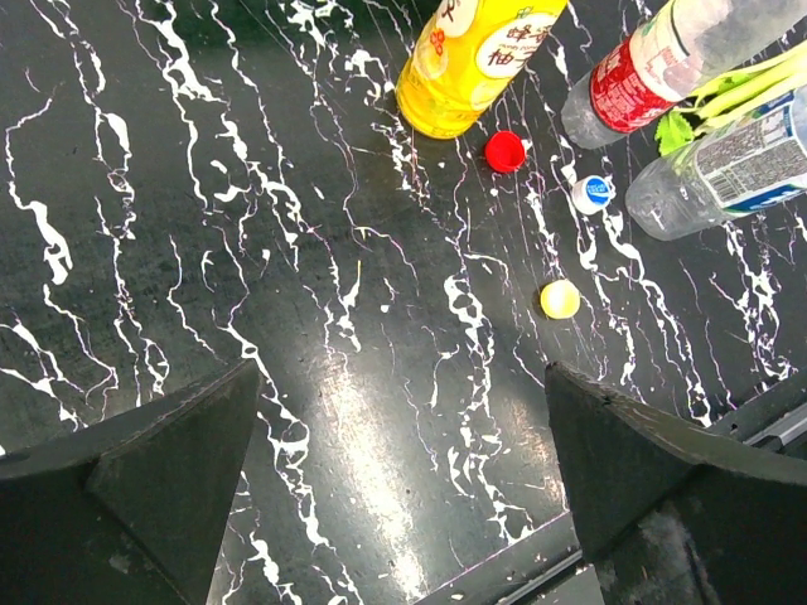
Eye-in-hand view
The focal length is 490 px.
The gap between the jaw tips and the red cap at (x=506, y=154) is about 307 millimetres.
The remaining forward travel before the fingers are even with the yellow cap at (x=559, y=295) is 181 millimetres.
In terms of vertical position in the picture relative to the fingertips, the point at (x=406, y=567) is further down.
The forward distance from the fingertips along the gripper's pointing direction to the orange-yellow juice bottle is 225 millimetres.
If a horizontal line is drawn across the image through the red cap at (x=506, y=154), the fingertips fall below it.
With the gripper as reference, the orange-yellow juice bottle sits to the right.
